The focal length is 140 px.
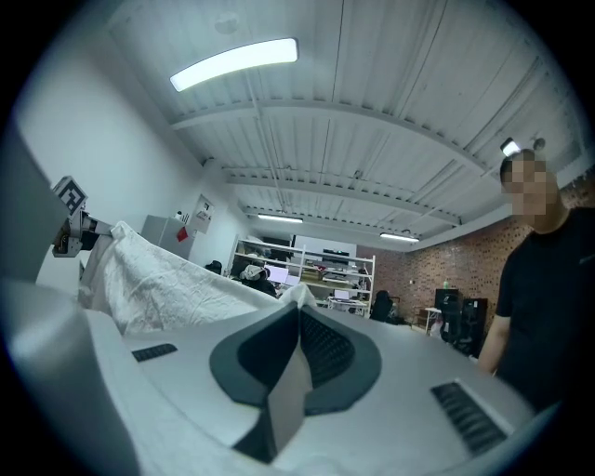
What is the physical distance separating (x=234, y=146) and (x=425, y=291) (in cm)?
549.2

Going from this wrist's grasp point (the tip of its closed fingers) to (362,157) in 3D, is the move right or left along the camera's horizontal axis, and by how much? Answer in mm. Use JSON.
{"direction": "right", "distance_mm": 878}

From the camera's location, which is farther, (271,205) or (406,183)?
(271,205)

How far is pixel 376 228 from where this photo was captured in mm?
3754

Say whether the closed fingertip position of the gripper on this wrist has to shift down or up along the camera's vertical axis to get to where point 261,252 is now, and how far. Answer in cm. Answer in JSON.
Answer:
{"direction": "down", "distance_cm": 45.3}

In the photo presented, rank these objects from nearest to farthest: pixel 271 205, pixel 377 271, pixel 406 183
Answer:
pixel 406 183 → pixel 271 205 → pixel 377 271

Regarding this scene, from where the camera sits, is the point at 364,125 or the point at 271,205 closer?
the point at 364,125

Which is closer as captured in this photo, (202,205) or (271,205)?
(202,205)

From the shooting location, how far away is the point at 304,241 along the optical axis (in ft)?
15.842

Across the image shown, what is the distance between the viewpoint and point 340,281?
10.893 feet

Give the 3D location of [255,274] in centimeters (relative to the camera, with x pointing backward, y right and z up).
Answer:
(-195.0, -64.9, -56.2)

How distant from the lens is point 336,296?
9.790ft

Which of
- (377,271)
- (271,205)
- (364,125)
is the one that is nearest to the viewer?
(364,125)

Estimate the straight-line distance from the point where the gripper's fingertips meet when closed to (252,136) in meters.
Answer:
2.219

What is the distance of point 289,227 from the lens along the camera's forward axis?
424.4 cm

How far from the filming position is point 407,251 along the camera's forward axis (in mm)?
3889

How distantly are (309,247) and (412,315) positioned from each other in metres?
3.937

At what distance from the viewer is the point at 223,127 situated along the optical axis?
1513mm

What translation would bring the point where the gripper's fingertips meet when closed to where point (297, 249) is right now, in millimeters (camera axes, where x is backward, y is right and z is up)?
(-3504, -58, -291)

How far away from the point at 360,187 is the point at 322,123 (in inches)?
53.47

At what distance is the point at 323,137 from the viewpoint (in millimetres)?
1524

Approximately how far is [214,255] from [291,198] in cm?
211.0

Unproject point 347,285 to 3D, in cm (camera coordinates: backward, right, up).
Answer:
(-328.4, 119.6, -124.1)

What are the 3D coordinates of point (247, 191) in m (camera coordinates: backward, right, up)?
(-3.155, -1.247, 1.096)

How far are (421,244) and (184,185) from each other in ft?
19.219

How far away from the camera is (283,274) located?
120.90 inches

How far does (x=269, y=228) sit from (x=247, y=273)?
97.00 inches
